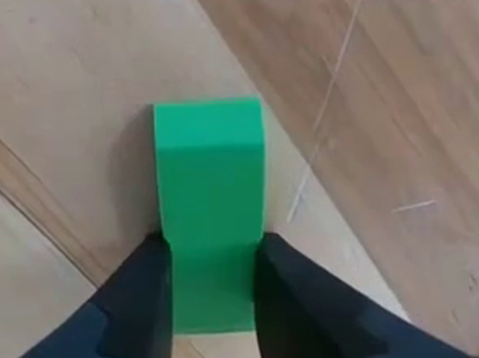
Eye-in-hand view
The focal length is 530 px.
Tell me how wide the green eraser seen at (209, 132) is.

About 1.8 centimetres, judging by the image.

